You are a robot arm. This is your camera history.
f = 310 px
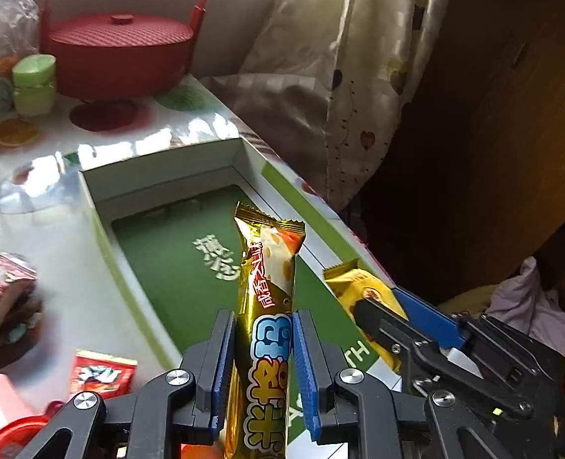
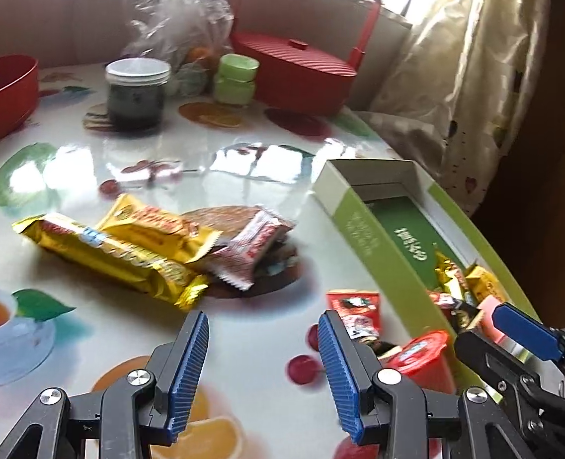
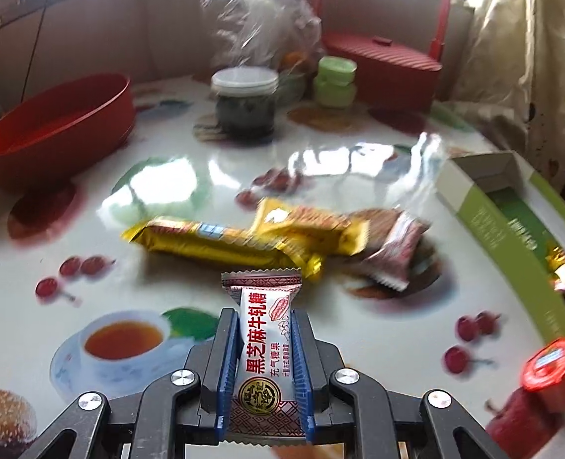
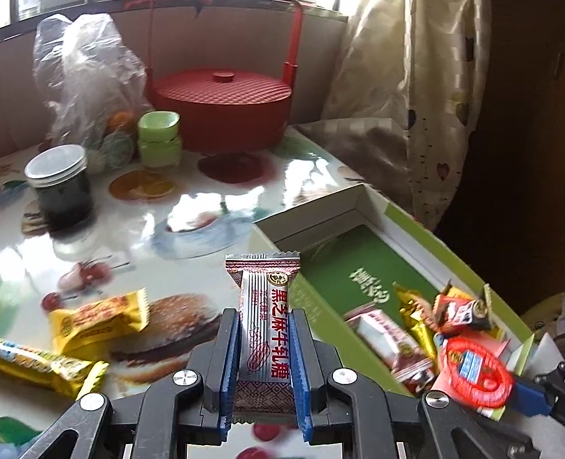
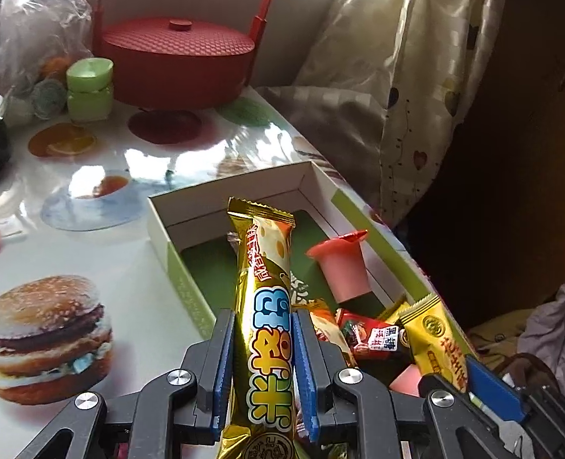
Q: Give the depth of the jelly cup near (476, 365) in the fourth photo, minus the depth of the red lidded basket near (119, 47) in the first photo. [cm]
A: -14.6 centimetres
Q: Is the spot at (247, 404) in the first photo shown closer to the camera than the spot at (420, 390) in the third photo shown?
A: yes
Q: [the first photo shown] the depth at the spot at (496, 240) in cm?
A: around 72.6 centimetres
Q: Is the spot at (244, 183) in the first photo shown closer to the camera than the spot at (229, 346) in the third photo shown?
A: no
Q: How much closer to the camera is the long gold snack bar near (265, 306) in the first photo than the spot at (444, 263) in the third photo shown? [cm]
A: 9.7 centimetres
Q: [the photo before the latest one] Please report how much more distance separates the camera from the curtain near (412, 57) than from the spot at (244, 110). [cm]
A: around 16.1 centimetres
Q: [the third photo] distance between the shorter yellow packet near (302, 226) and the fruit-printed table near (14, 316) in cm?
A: around 22.2 centimetres
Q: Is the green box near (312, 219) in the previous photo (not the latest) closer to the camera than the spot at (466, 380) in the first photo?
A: no
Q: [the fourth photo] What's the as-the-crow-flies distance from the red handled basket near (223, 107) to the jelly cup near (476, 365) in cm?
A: around 37.0 centimetres
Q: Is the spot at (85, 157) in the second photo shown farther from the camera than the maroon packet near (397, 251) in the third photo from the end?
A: yes
